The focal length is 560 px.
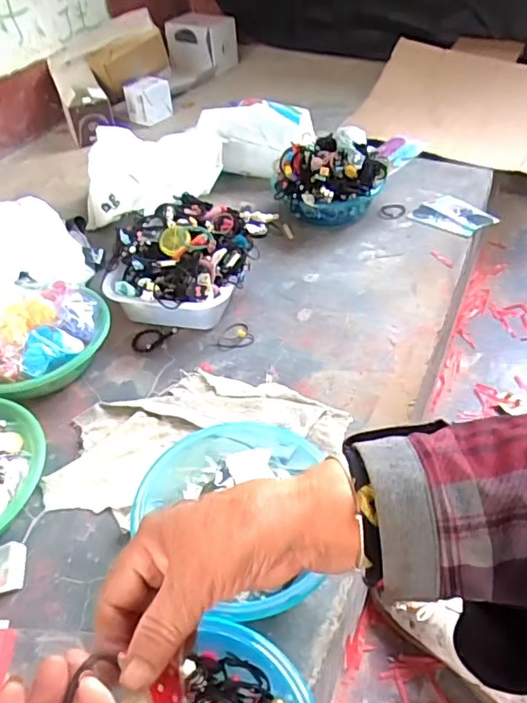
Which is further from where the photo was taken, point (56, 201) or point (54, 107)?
point (54, 107)

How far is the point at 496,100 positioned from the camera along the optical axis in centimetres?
150.3

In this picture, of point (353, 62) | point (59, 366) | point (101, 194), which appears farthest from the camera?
point (353, 62)

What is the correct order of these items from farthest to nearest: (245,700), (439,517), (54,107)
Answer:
(54,107), (245,700), (439,517)

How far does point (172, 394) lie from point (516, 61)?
1374 mm

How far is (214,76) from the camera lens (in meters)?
2.073

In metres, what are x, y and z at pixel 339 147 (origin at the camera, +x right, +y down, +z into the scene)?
(0.144, -0.383, 1.061)

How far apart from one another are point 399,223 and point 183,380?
1.947ft

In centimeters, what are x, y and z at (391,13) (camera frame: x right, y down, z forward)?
(42.1, -111.1, 185.6)

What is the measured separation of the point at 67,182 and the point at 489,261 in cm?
106.2

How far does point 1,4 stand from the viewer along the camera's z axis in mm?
1498

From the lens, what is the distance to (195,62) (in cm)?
204.3

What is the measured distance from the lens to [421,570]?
284 millimetres

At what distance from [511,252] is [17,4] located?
1.478m

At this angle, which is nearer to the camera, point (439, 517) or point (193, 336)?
point (439, 517)

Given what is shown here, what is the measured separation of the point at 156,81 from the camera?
1699 millimetres

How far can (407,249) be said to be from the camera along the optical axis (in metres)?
1.091

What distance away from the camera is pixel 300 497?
0.289 meters

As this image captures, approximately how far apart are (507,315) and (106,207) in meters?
0.889

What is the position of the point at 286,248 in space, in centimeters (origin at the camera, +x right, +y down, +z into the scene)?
(4.7, -20.5, 112.9)

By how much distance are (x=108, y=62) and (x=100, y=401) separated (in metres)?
1.196

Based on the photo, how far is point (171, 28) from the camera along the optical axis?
82.30 inches
